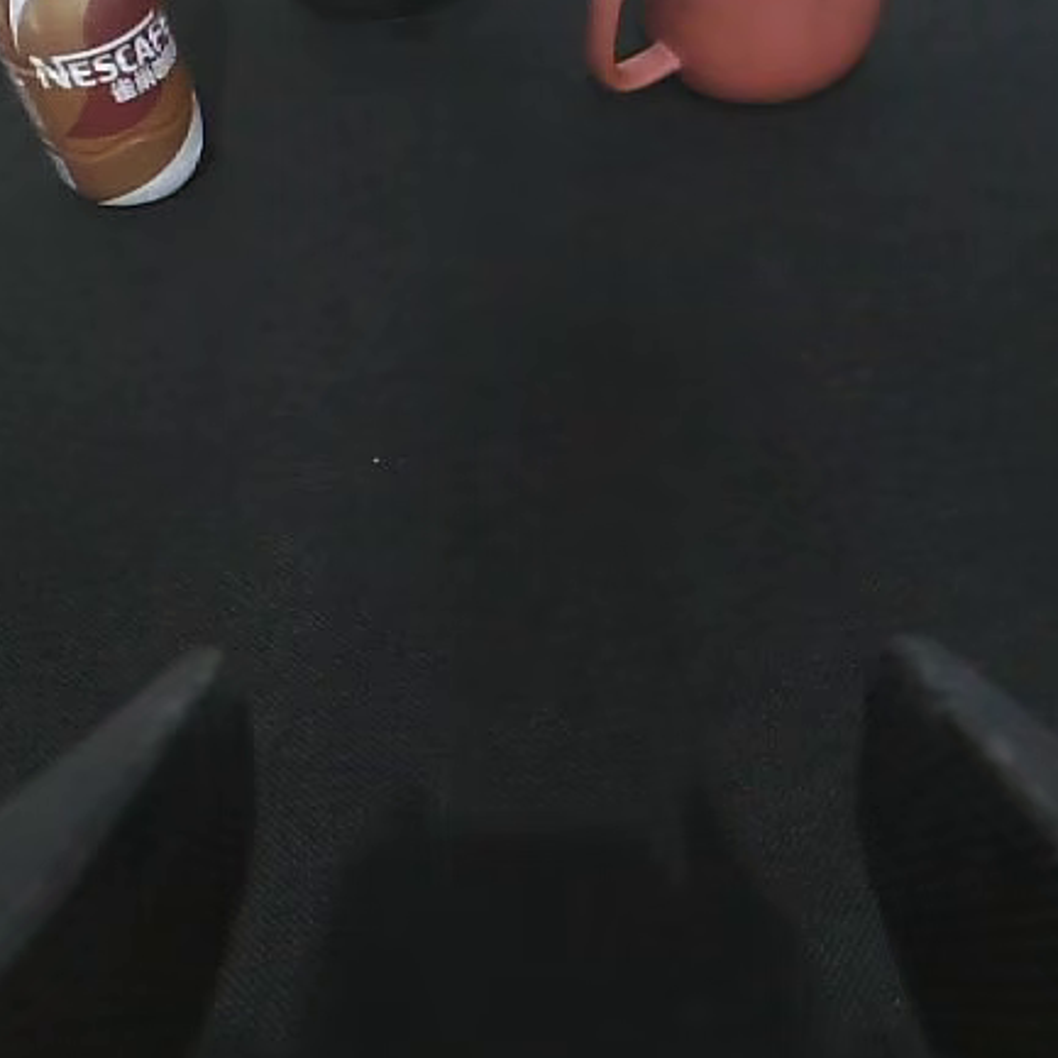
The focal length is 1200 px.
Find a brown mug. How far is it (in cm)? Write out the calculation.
Pixel: (751, 13)
Edge pixels: (587, 24), (878, 24)
Size in pixels = 878 - 587 = 291 px
Real size ≈ 8.9 cm
Distance = focal length * real size / size in pixels = 1200 * 8.9 / 291 = 36.7 cm
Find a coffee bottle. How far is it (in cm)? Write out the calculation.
Pixel: (91, 67)
Edge pixels: (15, 89), (174, 38)
Size in pixels = sqrt((174 - 15)^2 + (89 - 38)^2) = 167 px
Real size ≈ 4.5 cm
Distance = focal length * real size / size in pixels = 1200 * 4.5 / 167 = 32.3 cm
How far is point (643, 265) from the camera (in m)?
0.341
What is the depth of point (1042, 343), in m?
0.310
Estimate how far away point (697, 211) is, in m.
0.352
